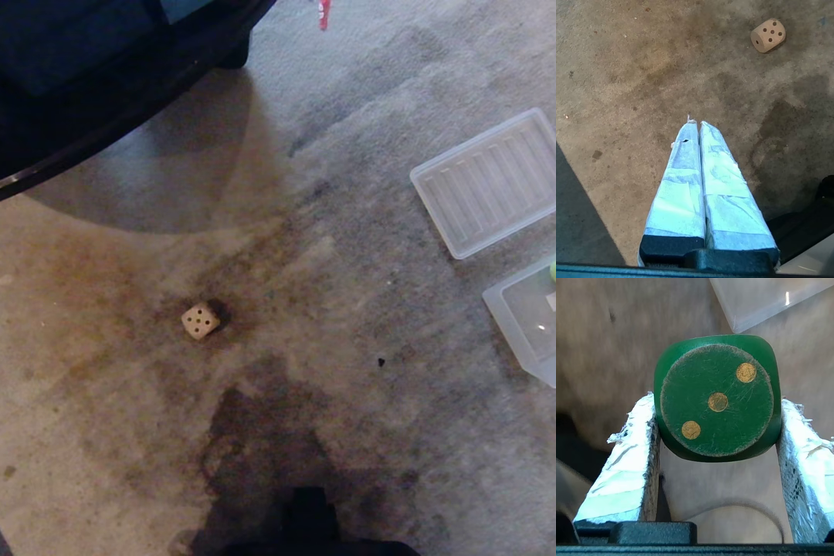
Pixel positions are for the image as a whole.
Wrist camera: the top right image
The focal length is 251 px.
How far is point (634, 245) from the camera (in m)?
0.612
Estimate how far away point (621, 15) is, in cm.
53.7
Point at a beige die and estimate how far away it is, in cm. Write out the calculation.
Location: (768, 34)
Edges: (760, 24), (775, 46)
Size in pixels = sqrt((775 - 760)^2 + (46 - 24)^2) = 27 px
Actual size ≈ 5.2 cm
Depth = focal length * actual size / size in pixels = 251 * 5.2 / 27 = 48.3 cm
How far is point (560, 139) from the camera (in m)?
0.582
